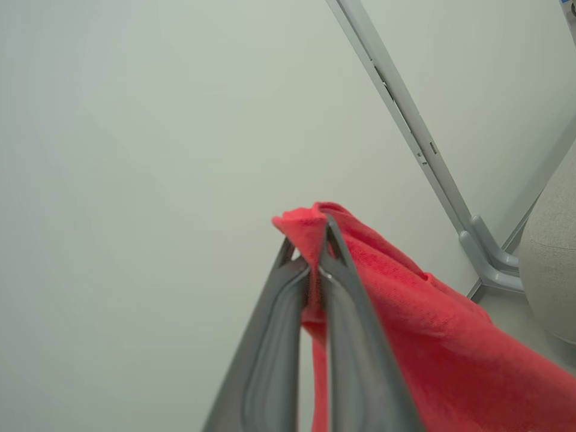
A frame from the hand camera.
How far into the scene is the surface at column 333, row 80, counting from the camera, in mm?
595 millimetres
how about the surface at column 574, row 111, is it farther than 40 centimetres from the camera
Yes
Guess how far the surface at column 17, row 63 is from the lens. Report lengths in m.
0.385 metres
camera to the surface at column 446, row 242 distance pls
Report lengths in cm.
73.2 centimetres
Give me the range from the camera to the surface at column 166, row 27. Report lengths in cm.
46.3 centimetres
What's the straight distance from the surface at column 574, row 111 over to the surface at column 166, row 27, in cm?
132.1 centimetres
